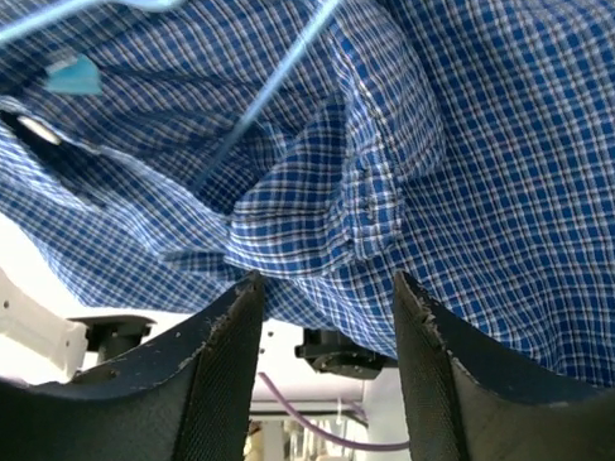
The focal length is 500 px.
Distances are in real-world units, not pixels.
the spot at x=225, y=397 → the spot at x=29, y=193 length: 20.5 centimetres
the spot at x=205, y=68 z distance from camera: 20.4 centimetres
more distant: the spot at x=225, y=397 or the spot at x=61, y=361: the spot at x=61, y=361
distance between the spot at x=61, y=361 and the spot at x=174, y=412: 53.8 centimetres
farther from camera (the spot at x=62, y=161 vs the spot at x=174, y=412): the spot at x=62, y=161
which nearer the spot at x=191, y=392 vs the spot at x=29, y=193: the spot at x=191, y=392
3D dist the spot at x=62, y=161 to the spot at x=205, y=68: 7.9 centimetres
